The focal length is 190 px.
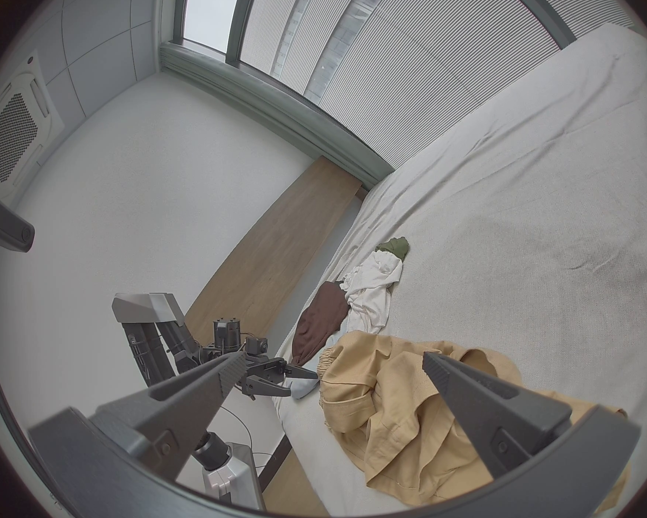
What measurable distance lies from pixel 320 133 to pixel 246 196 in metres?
0.66

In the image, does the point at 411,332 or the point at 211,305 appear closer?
the point at 411,332

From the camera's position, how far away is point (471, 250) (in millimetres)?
299

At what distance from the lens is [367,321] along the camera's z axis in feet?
1.41

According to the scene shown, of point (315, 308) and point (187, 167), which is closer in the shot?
point (315, 308)

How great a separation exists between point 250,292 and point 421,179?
96.0 cm

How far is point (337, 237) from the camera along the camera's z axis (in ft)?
4.21

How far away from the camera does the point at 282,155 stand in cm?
133.5

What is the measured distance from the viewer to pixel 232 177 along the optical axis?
1135 millimetres

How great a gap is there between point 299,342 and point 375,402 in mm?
413

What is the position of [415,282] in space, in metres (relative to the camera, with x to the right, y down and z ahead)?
(0.204, 0.053, 0.396)

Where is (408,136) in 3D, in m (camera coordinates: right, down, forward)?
(0.534, -0.781, 1.024)

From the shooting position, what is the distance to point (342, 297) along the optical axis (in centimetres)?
58.7

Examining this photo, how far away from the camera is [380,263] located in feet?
1.67

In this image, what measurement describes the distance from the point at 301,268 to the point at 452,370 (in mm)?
1034

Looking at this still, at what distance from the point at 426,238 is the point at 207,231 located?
3.556 feet

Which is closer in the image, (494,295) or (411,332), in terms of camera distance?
(494,295)

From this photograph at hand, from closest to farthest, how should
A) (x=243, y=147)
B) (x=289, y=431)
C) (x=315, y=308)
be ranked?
(x=289, y=431)
(x=315, y=308)
(x=243, y=147)

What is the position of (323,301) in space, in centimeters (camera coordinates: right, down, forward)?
(0.1, 14.4, 64.9)

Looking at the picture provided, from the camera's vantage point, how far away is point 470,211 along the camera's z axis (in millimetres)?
352

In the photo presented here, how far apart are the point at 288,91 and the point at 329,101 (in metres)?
0.33

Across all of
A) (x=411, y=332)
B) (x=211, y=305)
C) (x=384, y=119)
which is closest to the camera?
(x=411, y=332)

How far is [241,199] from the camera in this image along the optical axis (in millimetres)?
1126
